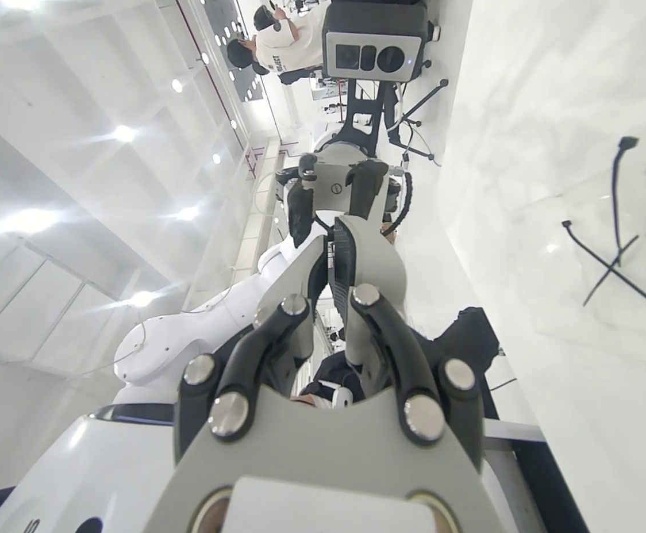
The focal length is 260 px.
Give me the depth of the spot at 57,422. Tell me briefly.
Answer: Its depth is about 3.30 metres.
How much distance lies between the spot at 286,98 and the spot at 616,295, point to point? Tell me briefly.
Answer: Around 6.47 metres.
Depth of the spot at 286,98 from the viewer? Tell me briefly.
Answer: It's 5.29 metres away.
How far away does the spot at 616,295 sit from the point where this was shot? Tell me briefly.
Answer: The spot at 616,295 sits about 0.16 metres away.
For the spot at 106,68 and the spot at 39,79, whose distance to the camera is larger? Tell me briefly.
Answer: Farther: the spot at 106,68
Which is the more distant of the spot at 633,250 and the spot at 518,329? Tell me briefly.
Answer: It would be the spot at 518,329.
Tell me the distance between the spot at 39,79 and the spot at 57,422. Tell me briefly.
Answer: Estimated: 3.95 metres.
